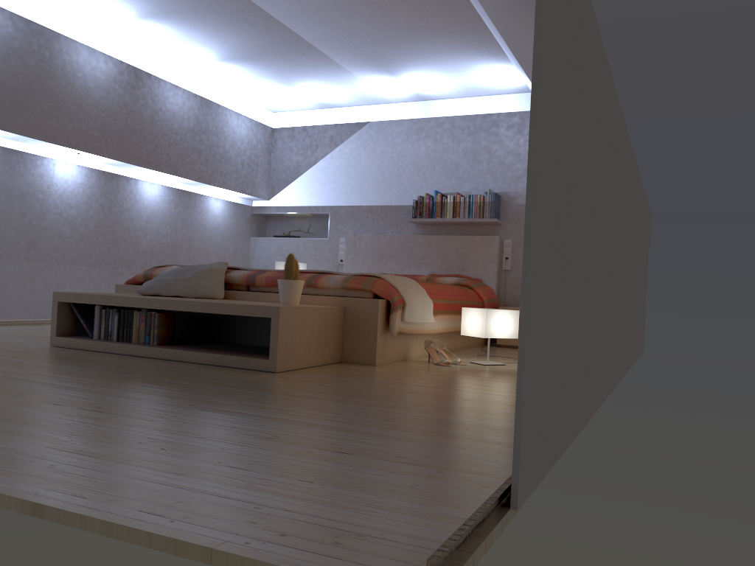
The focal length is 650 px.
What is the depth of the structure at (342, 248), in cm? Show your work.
Endpoints: (342, 236), (341, 264)
Actual size ≈ 30.2 cm
Size in pixels = √((342 - 341)² + (264 - 236)²) = 28 px
Distance from the camera = focal length · actual size / size in pixels = 650 · 30.2 / 28 = 701.1 cm
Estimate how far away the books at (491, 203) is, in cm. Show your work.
Endpoints: (491, 190), (490, 218)
Actual size ≈ 27.1 cm
Size in pixels = √((491 - 490)² + (218 - 190)²) = 28 px
Distance from the camera = focal length · actual size / size in pixels = 650 · 27.1 / 28 = 629.1 cm
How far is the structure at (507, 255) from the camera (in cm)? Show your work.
Endpoints: (507, 239), (506, 270)
Actual size ≈ 29.8 cm
Size in pixels = √((507 - 506)² + (270 - 239)²) = 31 px
Distance from the camera = focal length · actual size / size in pixels = 650 · 29.8 / 31 = 624.8 cm
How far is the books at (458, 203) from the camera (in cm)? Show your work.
Endpoints: (458, 192), (457, 218)
Actual size ≈ 25.2 cm
Size in pixels = √((458 - 457)² + (218 - 192)²) = 26 px
Distance from the camera = focal length · actual size / size in pixels = 650 · 25.2 / 26 = 630.0 cm
